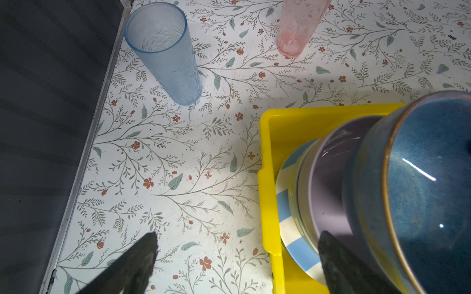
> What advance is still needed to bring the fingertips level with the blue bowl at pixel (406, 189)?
~0.064 meters.
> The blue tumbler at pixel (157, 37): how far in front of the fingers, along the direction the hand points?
~0.254 meters.
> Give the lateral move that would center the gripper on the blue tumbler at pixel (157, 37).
0.122 meters left.
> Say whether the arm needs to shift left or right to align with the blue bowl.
Right.
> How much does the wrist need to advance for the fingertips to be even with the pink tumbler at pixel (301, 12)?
~0.278 meters.
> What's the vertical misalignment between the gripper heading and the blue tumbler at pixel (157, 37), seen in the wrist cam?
0.116 meters up.
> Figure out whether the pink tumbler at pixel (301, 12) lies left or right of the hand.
Right.
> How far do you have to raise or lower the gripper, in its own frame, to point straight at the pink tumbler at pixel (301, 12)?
0.151 meters up.
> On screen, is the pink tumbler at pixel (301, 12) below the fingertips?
No.
